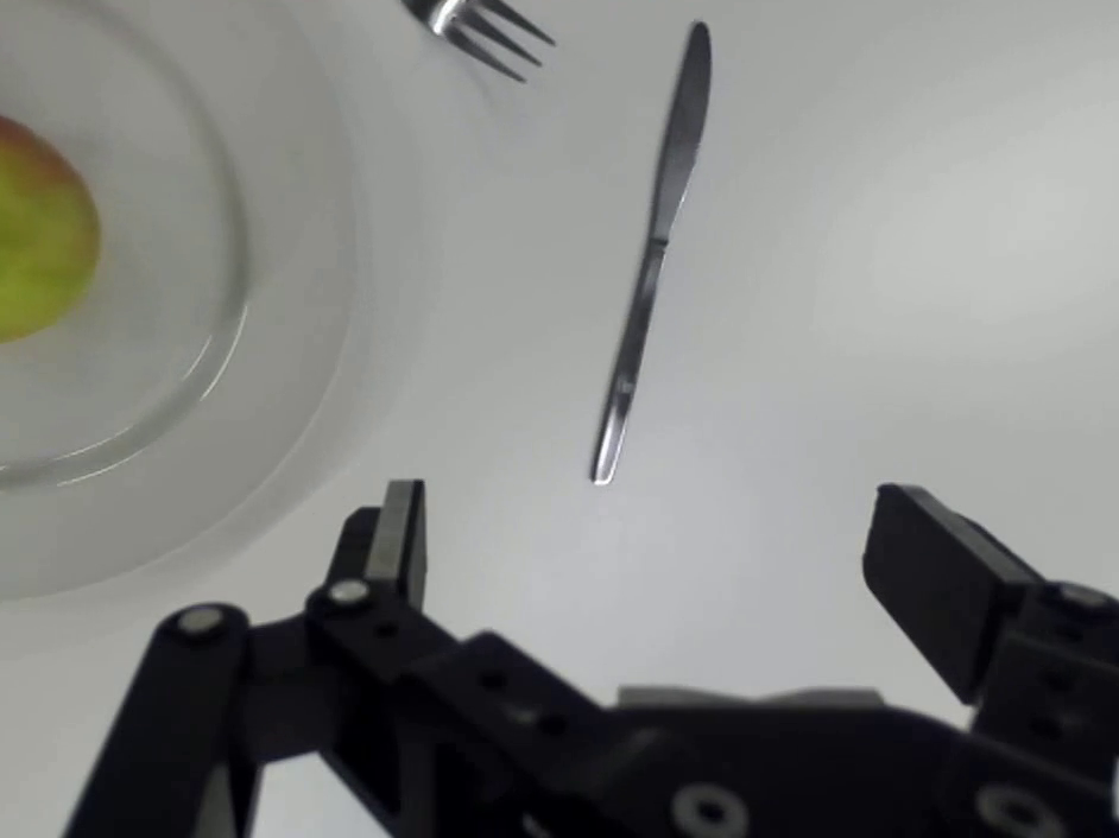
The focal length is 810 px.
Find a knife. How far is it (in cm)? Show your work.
Pixel: (655, 255)
Endpoints: (597, 483), (708, 29)
Span in the image = sqrt((708 - 597)**2 + (483 - 29)**2) = 467 px
Real span ~ 20.8 cm
Distance from the camera = focal length * real span / span in the image = 810 * 20.8 / 467 = 36.1 cm
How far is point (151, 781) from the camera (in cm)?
7.9
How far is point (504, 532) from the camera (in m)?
0.386
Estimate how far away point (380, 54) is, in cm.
30.7
